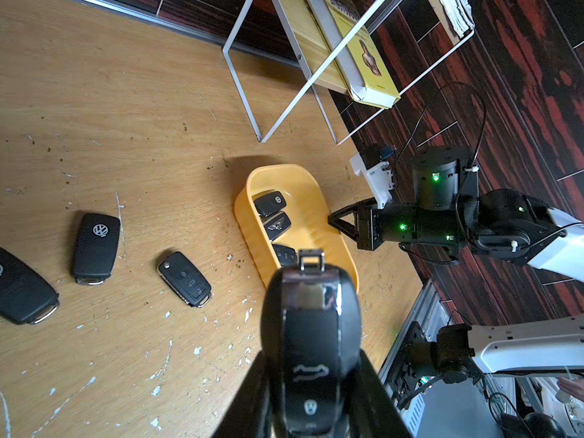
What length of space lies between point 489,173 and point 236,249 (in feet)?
2.120

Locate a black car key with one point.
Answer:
(310, 303)

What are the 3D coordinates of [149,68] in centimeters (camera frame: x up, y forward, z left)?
(22.2, 40.3, 22.3)

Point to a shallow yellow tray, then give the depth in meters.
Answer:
[250, 223], 0.369 meters

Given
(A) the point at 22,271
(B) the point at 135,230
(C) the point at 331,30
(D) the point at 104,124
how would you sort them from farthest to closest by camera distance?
1. (C) the point at 331,30
2. (D) the point at 104,124
3. (B) the point at 135,230
4. (A) the point at 22,271

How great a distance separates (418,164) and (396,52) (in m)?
0.555

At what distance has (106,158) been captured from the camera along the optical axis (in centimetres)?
31.4

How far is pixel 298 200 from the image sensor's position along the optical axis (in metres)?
0.479

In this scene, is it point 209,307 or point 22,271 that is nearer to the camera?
point 22,271

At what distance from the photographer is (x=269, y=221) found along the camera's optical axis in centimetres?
42.0

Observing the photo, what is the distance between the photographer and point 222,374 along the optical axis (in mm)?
302

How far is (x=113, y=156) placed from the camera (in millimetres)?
320

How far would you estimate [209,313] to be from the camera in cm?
32.0

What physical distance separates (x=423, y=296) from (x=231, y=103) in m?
0.686

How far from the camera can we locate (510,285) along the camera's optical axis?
0.633 m

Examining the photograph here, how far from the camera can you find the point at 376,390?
0.063 m

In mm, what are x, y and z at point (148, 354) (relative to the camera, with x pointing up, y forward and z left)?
(-134, 267, 151)

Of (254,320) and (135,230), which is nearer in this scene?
(135,230)

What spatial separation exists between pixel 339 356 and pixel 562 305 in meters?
0.860
